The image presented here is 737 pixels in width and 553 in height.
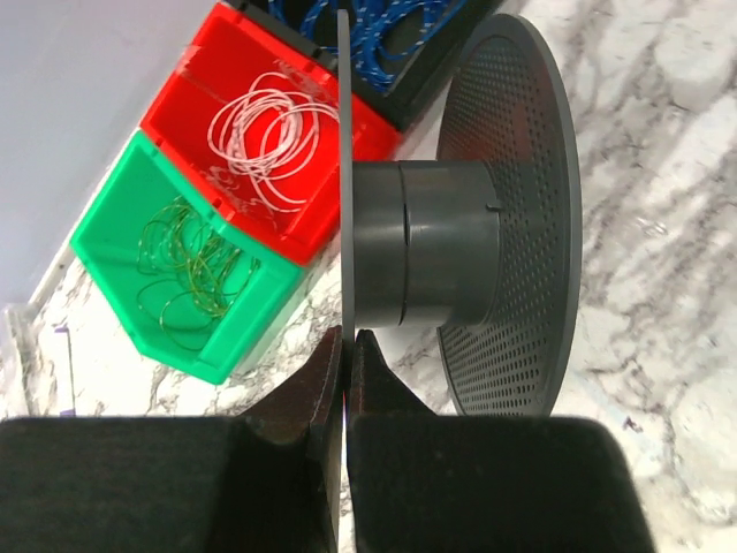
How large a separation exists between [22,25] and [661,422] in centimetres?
57.2

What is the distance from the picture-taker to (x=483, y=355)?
0.672ft

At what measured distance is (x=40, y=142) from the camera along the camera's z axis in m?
0.457

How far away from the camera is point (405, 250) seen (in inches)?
7.36

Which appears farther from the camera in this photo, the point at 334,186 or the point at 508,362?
the point at 334,186

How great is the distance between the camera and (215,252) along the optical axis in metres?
0.416

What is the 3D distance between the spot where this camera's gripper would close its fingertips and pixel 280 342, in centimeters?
24.0

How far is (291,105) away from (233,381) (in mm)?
247

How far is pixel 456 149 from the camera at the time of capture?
23.2cm

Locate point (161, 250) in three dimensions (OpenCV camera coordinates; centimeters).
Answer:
(-20.2, -3.0, 43.2)

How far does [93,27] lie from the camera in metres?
0.420

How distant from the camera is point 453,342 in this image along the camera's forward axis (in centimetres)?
24.4

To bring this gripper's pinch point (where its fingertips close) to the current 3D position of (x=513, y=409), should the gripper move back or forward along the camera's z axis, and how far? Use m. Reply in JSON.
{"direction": "forward", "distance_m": 0.024}

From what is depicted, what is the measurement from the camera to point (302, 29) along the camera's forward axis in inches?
15.74

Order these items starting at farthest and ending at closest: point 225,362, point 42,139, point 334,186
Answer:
point 42,139 → point 225,362 → point 334,186

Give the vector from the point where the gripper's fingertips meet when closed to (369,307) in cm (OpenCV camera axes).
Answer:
(0.5, -0.8, 4.8)

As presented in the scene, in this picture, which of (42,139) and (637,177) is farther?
(42,139)

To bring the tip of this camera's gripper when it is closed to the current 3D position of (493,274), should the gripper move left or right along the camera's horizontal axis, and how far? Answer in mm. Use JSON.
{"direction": "right", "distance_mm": 57}

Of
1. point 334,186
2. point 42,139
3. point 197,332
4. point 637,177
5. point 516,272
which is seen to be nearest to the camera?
point 516,272

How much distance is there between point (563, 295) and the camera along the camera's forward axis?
14.1cm

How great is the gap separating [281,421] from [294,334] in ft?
0.981

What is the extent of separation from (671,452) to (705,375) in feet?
0.154

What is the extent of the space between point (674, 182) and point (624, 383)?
0.123m

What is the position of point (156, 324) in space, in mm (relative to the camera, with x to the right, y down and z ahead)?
(-173, 34, 359)

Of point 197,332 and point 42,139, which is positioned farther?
point 42,139

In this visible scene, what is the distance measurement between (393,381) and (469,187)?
117 millimetres

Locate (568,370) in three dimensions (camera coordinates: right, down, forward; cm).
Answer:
(12.2, 5.5, 27.9)
